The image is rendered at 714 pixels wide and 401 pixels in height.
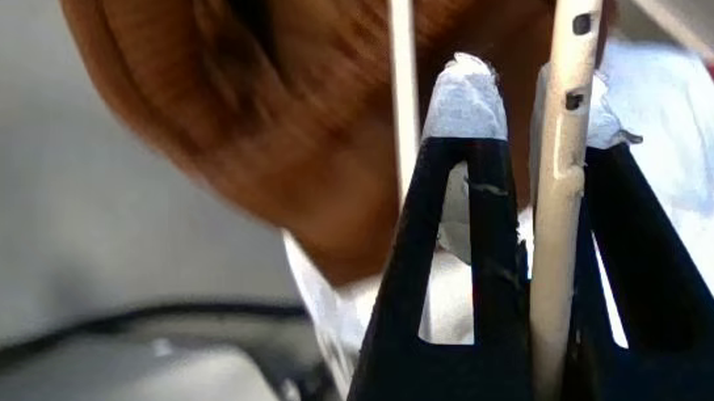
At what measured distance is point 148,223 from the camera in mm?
1018

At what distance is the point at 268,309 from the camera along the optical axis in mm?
956

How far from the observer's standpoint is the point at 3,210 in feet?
3.441

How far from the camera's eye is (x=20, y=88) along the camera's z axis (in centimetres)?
109.9

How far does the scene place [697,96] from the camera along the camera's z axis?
56.3cm

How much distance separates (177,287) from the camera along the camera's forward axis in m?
0.987

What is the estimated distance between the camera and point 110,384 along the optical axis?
2.308 feet
